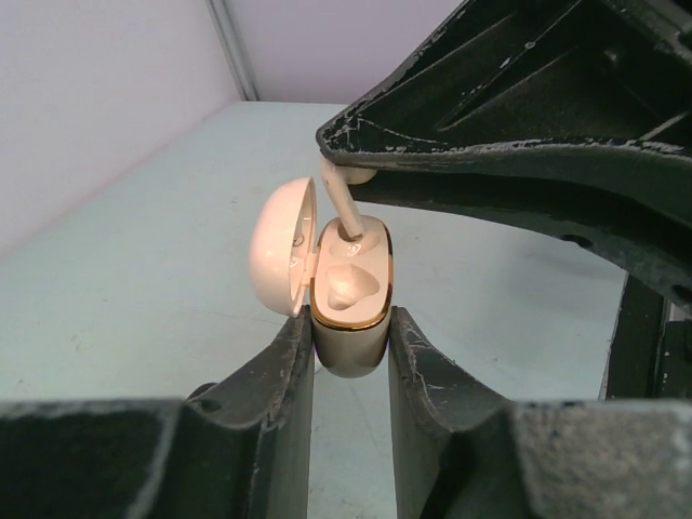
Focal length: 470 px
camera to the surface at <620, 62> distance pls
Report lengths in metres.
It's 0.111 metres away.
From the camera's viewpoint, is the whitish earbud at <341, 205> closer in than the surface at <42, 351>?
Yes
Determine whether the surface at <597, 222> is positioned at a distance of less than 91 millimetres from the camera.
No
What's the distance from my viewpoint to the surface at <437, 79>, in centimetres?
13.5 centimetres or so.
